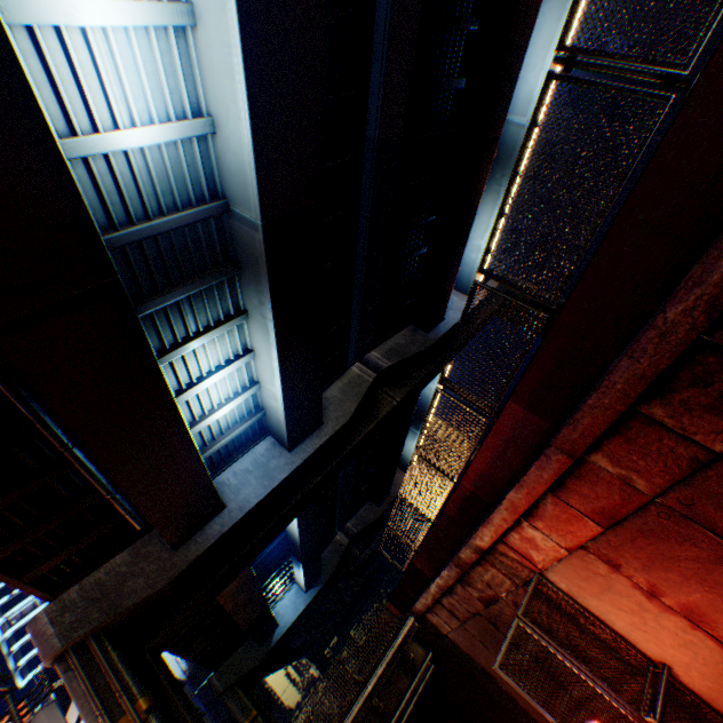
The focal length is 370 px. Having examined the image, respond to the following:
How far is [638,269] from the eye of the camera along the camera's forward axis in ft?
13.3

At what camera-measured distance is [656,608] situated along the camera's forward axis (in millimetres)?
6239

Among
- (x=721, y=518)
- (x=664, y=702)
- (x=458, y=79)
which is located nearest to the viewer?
(x=721, y=518)

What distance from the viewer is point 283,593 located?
34560 mm

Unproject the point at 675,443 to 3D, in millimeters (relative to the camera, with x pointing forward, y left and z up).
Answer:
(4548, -3900, -1021)

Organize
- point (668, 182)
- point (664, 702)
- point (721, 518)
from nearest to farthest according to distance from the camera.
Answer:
point (668, 182) → point (721, 518) → point (664, 702)

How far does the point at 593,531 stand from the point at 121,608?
551 inches

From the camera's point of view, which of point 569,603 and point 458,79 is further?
point 458,79

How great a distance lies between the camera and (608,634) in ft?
23.6

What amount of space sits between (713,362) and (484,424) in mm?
3614

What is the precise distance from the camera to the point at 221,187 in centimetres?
905

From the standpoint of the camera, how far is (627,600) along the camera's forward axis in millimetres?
6587

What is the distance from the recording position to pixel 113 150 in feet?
22.4

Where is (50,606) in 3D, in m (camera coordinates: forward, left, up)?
(11.75, 9.98, -7.88)

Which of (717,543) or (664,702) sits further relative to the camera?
(664,702)

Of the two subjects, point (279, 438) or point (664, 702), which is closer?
point (664, 702)

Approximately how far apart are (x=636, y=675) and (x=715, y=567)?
4.37 m

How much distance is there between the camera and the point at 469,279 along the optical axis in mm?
24914

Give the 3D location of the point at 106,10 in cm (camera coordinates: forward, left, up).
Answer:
(583, 405, 557)

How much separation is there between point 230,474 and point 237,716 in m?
27.8

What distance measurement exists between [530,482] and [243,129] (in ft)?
28.7

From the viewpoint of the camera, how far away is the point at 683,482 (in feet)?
15.7

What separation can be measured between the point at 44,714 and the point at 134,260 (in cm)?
2486
